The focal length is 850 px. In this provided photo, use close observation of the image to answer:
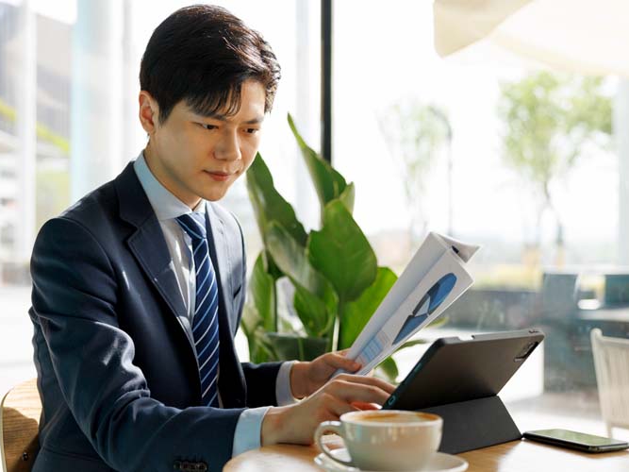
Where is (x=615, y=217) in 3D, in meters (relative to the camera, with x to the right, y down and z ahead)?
(1.11, -0.07, 3.12)

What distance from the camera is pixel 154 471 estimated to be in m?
1.23

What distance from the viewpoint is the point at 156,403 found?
1263mm

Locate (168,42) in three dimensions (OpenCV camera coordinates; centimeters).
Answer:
(-27, -36, 156)

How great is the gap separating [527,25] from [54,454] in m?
1.87

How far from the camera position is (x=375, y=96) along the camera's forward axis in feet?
12.6

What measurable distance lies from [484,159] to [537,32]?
2.99 feet

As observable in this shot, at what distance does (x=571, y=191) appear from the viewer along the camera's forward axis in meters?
3.19

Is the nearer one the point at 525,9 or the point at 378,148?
the point at 525,9

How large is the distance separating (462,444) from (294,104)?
2899 millimetres

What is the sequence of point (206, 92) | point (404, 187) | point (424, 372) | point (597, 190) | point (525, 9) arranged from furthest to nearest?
point (404, 187)
point (597, 190)
point (525, 9)
point (206, 92)
point (424, 372)

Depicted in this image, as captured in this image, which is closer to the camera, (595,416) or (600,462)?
(600,462)

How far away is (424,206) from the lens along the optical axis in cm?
369

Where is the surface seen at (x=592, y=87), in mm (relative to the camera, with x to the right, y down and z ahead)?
(1037, -554, 3153)

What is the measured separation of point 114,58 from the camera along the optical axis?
326 cm

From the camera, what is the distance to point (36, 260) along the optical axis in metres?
1.43

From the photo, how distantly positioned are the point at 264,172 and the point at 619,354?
142 cm

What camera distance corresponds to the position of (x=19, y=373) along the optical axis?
303 cm

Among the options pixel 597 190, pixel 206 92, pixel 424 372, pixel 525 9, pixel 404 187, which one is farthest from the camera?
pixel 404 187

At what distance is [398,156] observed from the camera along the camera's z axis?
3761 mm

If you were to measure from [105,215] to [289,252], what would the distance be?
126 cm

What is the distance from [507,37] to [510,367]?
1575mm

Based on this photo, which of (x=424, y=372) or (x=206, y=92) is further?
(x=206, y=92)
